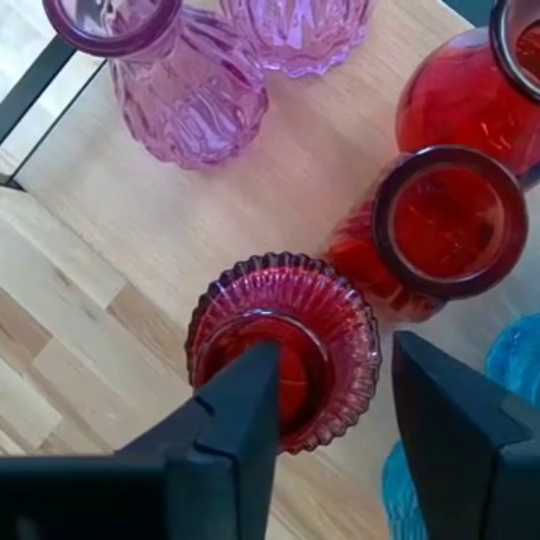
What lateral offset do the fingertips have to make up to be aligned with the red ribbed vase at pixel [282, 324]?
That's 0.5 inches to the left.
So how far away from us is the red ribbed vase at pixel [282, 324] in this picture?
4.3 inches from the camera.
